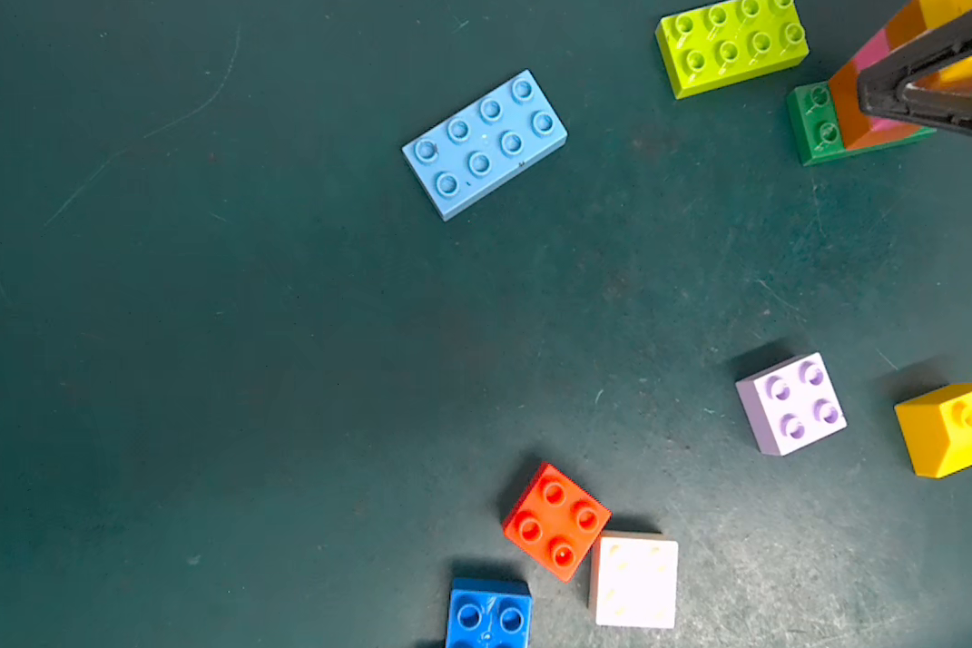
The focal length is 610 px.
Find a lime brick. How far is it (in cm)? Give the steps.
Location: (731, 41)
Edges: (665, 60), (800, 21)
Size in the image = √((800 - 665)² + (60 - 21)²) = 141 px
True size ≈ 6.1 cm
Distance = focal length × true size / size in the image = 610 × 6.1 / 141 = 26.4 cm
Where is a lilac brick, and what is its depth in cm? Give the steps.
Location: (790, 404)
Edges: (748, 423), (833, 388)
Size in the image = √((833 - 748)² + (423 - 388)²) = 92 px
True size ≈ 3.7 cm
Distance = focal length × true size / size in the image = 610 × 3.7 / 92 = 24.5 cm
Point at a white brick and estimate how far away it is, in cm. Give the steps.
Location: (633, 581)
Edges: (591, 577), (677, 581)
Size in the image = √((677 - 591)² + (581 - 577)²) = 86 px
True size ≈ 3.4 cm
Distance = focal length × true size / size in the image = 610 × 3.4 / 86 = 24.1 cm
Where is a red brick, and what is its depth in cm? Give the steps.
Location: (556, 522)
Edges: (520, 499), (592, 547)
Size in the image = √((592 - 520)² + (547 - 499)²) = 87 px
True size ≈ 3.3 cm
Distance = focal length × true size / size in the image = 610 × 3.3 / 87 = 23.1 cm
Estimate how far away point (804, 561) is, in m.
0.26
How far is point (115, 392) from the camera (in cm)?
24.0
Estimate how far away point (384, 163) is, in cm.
25.7
